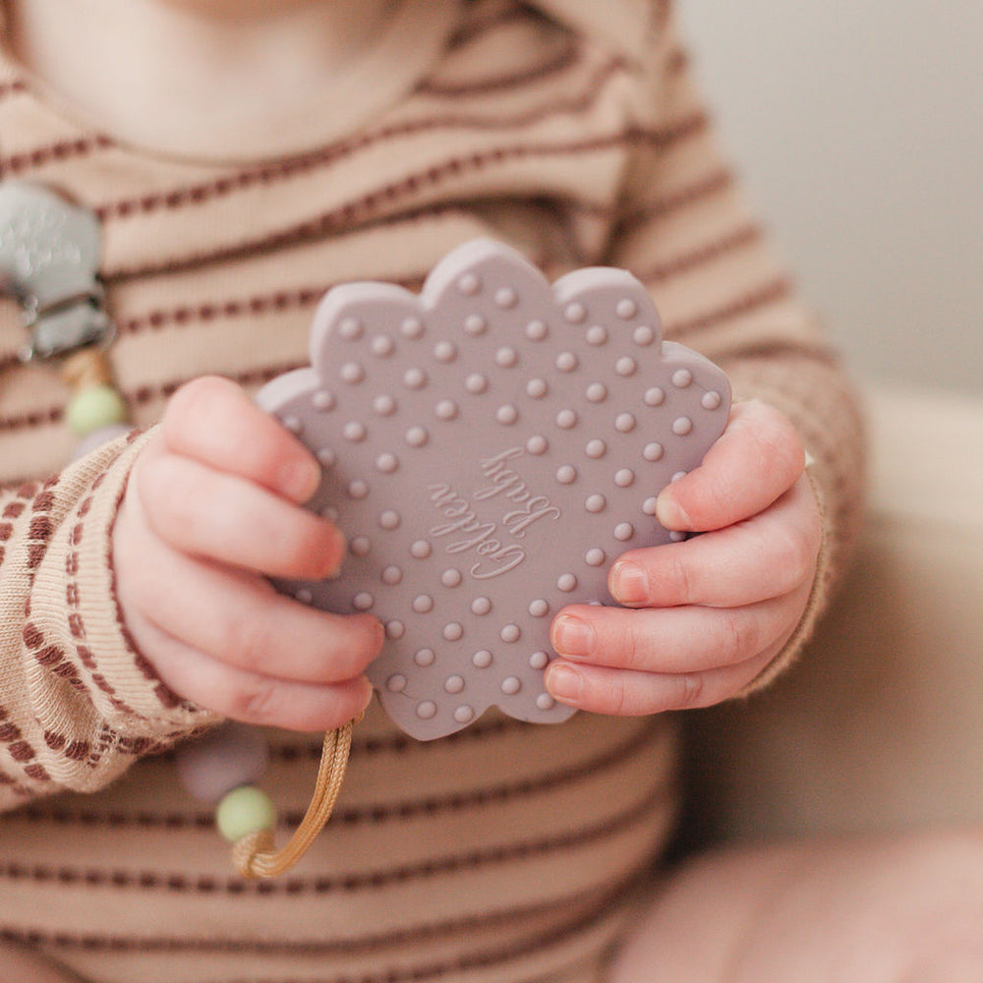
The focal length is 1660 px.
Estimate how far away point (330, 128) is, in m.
0.324
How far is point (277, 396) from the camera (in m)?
0.229
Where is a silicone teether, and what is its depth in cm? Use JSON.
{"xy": [490, 464], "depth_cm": 23.8}
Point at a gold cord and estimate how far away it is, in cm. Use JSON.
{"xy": [313, 823], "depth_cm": 25.1}
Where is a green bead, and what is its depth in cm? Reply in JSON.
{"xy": [245, 813], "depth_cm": 27.3}
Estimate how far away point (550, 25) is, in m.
0.367
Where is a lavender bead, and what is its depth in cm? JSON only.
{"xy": [222, 761], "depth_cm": 28.0}
